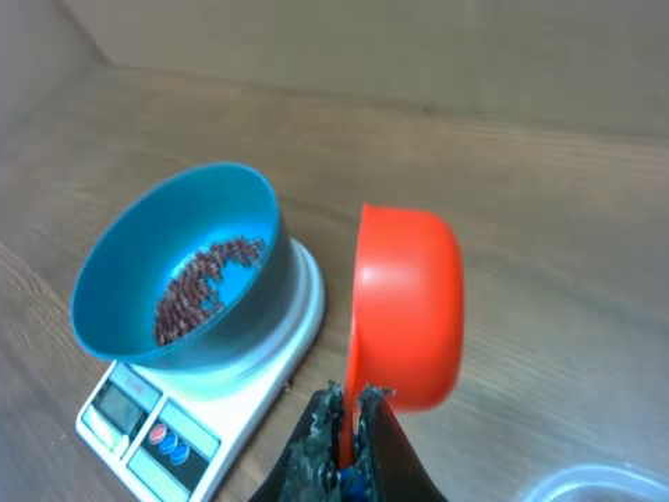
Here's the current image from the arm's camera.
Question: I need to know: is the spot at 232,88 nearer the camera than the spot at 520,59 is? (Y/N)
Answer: N.

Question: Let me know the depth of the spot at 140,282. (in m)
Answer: 0.39

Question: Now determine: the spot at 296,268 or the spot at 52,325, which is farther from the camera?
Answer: spot at 52,325

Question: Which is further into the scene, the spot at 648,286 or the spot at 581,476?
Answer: spot at 648,286

